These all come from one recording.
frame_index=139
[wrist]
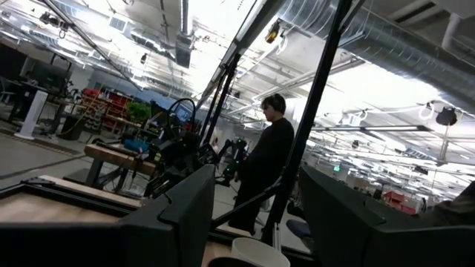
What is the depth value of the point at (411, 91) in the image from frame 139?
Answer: 369 cm
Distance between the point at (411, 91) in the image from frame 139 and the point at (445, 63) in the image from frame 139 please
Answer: 109 cm
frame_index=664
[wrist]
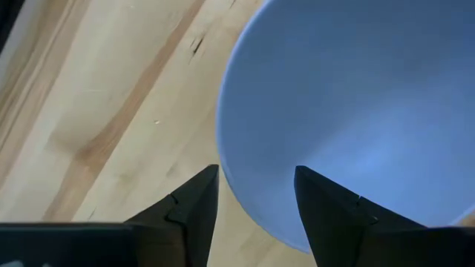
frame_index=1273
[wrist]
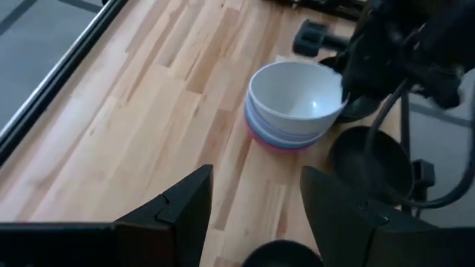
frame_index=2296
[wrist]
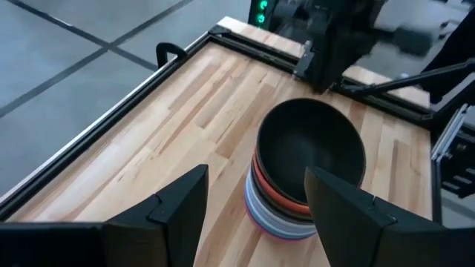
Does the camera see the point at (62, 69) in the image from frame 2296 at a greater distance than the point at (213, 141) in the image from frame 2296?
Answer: yes
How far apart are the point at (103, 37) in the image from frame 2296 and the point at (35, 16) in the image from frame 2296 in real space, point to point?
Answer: 72 cm
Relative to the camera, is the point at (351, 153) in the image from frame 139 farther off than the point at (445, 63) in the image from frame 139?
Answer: yes
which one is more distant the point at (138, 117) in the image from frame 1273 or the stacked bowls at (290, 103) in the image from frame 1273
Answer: the point at (138, 117) in the image from frame 1273
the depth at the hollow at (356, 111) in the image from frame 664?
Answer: 15 cm
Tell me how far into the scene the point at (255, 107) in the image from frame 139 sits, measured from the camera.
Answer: 564 cm
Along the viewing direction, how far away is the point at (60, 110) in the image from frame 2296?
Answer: 167 cm
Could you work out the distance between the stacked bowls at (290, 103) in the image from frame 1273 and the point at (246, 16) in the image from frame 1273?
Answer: 35 cm
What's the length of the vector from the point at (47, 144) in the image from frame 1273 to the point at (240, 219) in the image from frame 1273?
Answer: 38 cm
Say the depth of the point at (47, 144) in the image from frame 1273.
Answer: 44 cm
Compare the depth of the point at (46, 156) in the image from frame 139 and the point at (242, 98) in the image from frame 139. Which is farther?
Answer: the point at (242, 98) in the image from frame 139
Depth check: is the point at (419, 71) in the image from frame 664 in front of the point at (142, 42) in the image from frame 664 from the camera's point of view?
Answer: yes
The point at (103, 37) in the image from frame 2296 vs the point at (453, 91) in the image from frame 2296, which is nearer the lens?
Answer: the point at (453, 91) in the image from frame 2296
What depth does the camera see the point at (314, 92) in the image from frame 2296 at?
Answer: 73 cm
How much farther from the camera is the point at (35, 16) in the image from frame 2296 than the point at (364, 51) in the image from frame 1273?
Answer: 200 cm
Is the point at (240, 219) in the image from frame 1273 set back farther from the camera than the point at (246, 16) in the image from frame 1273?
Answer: no
